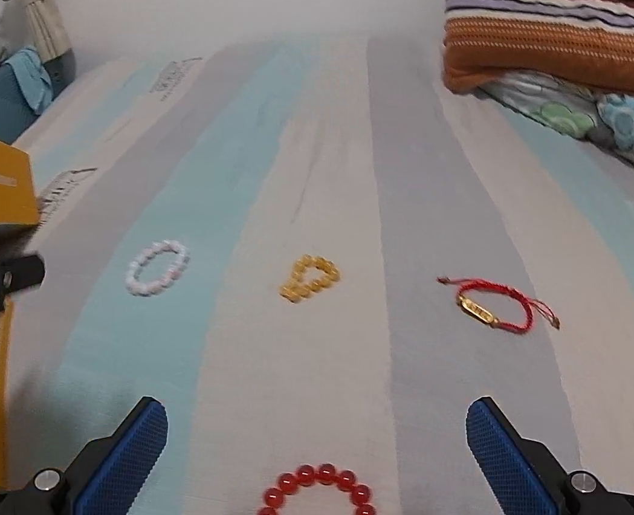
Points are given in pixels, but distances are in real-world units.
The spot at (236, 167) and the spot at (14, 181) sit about 0.33 m from each other.
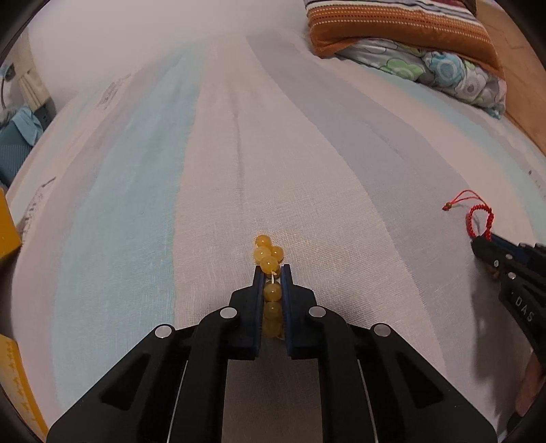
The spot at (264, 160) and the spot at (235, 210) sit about 0.06 m from each other.
